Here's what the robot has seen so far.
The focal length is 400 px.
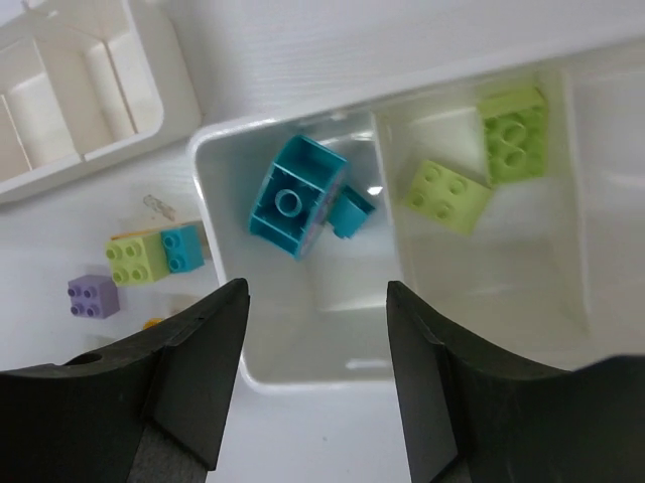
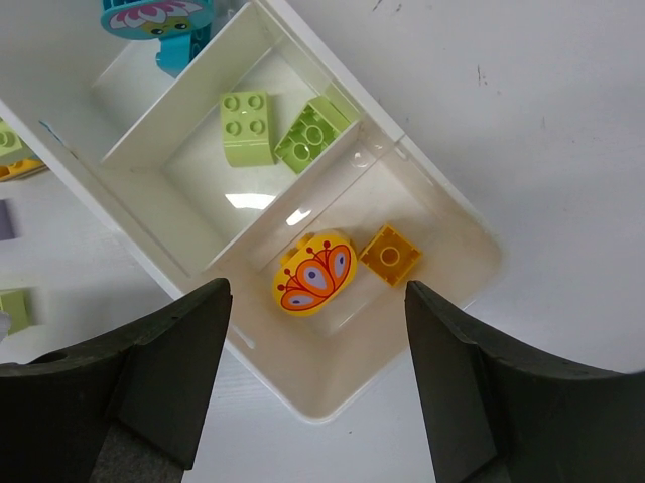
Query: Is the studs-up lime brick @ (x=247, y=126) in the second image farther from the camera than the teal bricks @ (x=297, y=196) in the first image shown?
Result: yes
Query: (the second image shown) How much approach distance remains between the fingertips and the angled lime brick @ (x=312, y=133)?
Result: 5 inches
